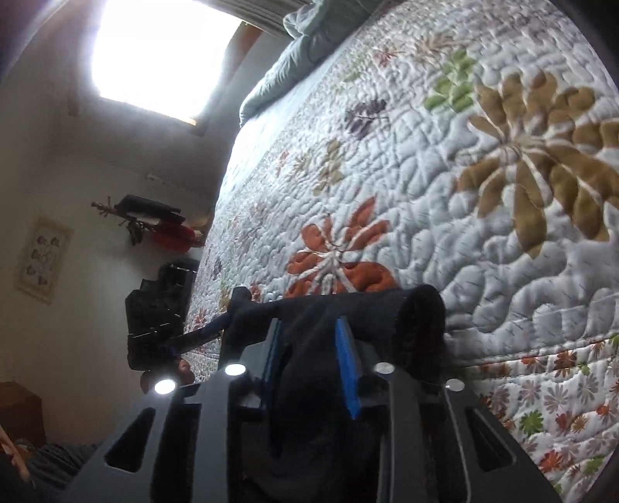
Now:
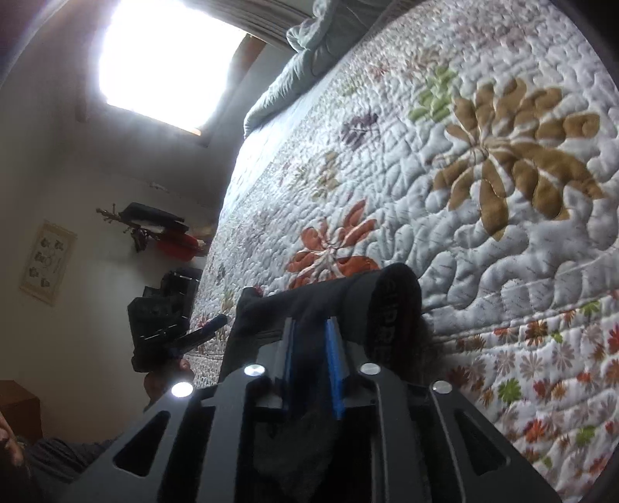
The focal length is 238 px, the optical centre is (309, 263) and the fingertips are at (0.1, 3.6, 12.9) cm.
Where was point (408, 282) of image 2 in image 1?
[433, 305]
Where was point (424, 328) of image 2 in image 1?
[444, 350]
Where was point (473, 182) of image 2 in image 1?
[505, 185]
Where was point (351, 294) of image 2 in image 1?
[371, 315]
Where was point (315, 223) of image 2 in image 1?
[317, 220]
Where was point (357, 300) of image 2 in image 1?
[379, 323]
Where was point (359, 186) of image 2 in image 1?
[367, 181]
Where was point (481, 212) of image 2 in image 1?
[516, 223]
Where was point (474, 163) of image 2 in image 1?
[506, 163]
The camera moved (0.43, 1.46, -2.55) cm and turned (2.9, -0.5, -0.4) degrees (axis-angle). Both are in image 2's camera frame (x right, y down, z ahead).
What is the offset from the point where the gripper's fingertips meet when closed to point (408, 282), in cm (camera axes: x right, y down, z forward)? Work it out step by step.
In image 1: (433, 305)
Lens distortion: too large to triangulate
Estimated depth ≈ 12.8 cm
Right of the camera ≈ 5.7 cm
Down from the camera ≈ 1.1 cm
Offset = (right, down, depth) - fingertips = (5.7, 1.1, 12.8) - (0.1, 3.6, 12.9) = (5.6, -2.5, -0.1) cm
Is that point where the fingertips would close? no
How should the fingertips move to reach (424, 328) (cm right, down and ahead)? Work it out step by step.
In image 1: (444, 350)
Lens distortion: too large to triangulate
Estimated depth ≈ 13.5 cm
Right of the camera ≈ 7.4 cm
Down from the camera ≈ 4.1 cm
Offset = (right, down, depth) - fingertips = (7.4, 4.1, 13.5) - (0.1, 3.6, 12.9) = (7.3, 0.5, 0.6) cm
Is that point where the fingertips would close? no
